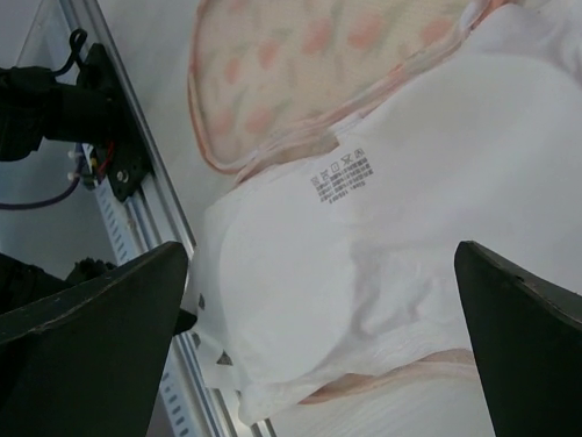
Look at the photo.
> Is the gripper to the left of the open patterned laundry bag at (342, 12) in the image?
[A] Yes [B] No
[A]
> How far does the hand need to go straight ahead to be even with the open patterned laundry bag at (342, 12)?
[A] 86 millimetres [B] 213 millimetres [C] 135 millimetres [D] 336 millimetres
[B]
